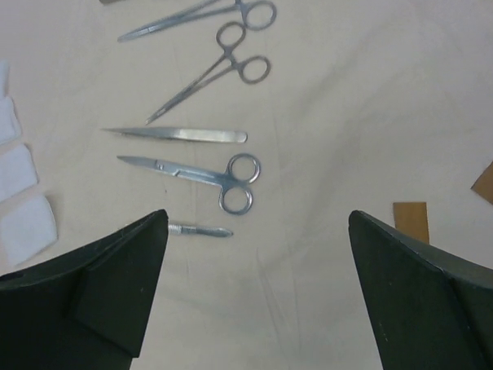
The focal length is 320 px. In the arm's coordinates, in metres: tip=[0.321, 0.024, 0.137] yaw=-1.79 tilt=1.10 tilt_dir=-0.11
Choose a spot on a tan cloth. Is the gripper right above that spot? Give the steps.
Tan cloth: pixel (383, 105)
Where the gripper would land: (289, 232)
Offset right in the picture ≈ 0.080 m
Offset up in the picture ≈ 0.100 m
Picture right, in the arm's axes = (cos(yaw), sin(yaw)) = (cos(-1.79), sin(-1.79)) = (-0.217, -0.976)
Picture up, in the arm's axes = (-sin(yaw), cos(yaw)) = (0.976, -0.217)
Move = offset right · picture right + offset up · picture up = 0.080 · (-0.217, -0.976) + 0.100 · (0.976, -0.217) = (0.080, -0.100) m
Goal = tip + move = (0.321, 0.024) + (0.080, -0.100) = (0.401, -0.076) m
Distance to move = √(0.080² + (-0.100)²) = 0.128 m
Lined up (within 0.02 m)? 0.128 ≥ 0.02, so no
